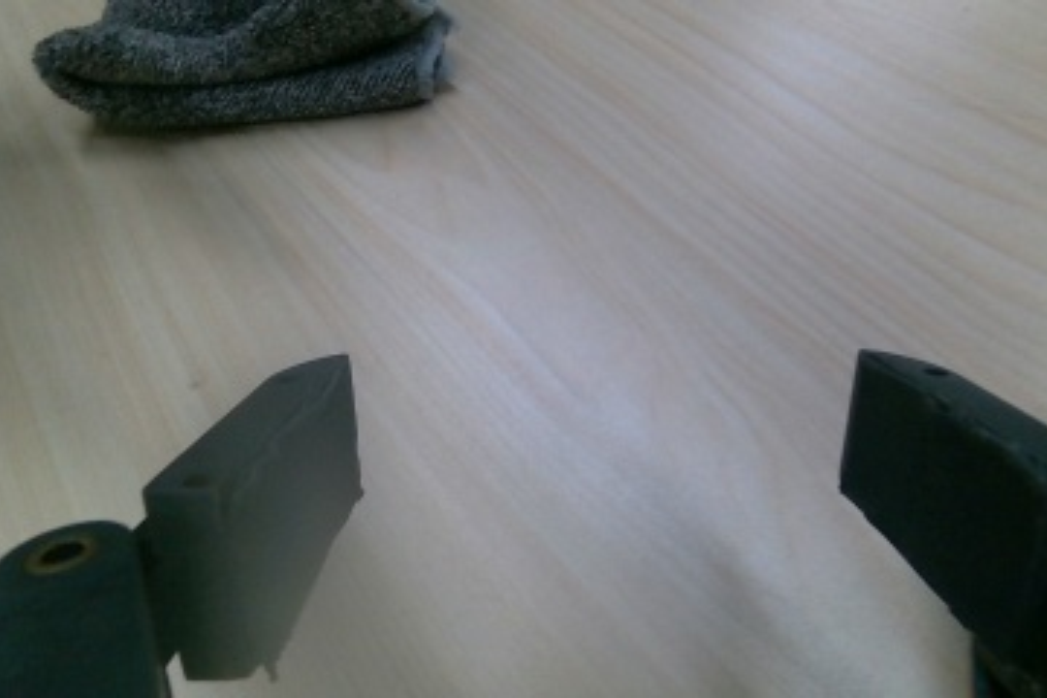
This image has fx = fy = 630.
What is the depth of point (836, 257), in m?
0.188
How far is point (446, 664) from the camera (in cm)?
14.0
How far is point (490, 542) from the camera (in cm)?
15.3
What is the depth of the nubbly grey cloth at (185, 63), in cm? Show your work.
True size ≈ 14.7 cm
Opposite edges: (36, 63), (440, 63)
Apparent size = 440 - 36 = 404 px
Distance = focal length · true size / apparent size = 630 · 14.7 / 404 = 22.9 cm
